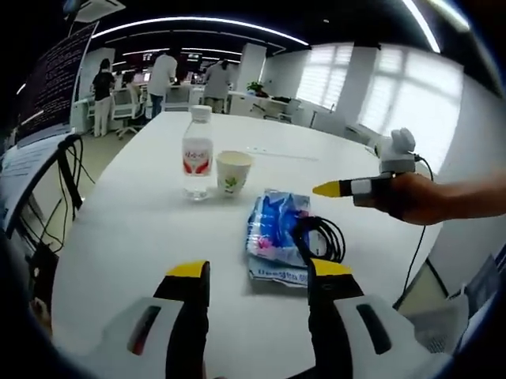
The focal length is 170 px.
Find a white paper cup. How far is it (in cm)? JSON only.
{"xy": [234, 163], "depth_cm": 31.4}
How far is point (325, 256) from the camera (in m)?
0.260
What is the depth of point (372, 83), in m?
2.058
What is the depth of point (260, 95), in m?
3.409
